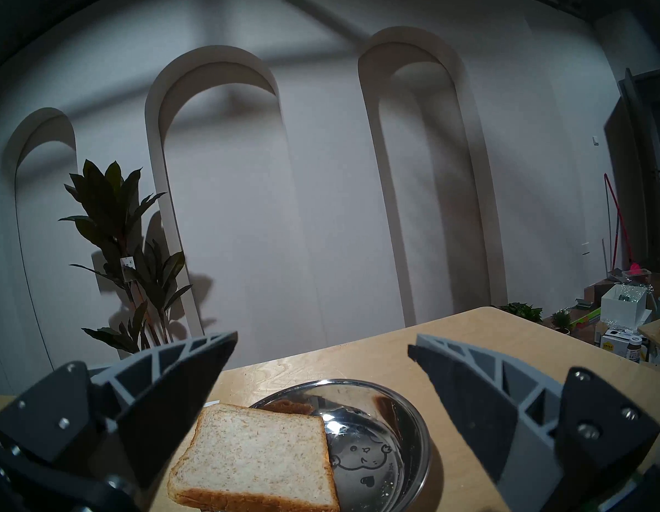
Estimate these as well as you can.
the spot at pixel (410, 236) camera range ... 6.1 feet
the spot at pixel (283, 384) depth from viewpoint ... 1.3 feet
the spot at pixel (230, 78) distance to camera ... 5.3 feet
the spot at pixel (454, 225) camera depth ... 6.2 feet
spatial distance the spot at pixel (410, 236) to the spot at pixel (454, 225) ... 1.2 feet
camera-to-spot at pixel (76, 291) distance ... 5.0 feet
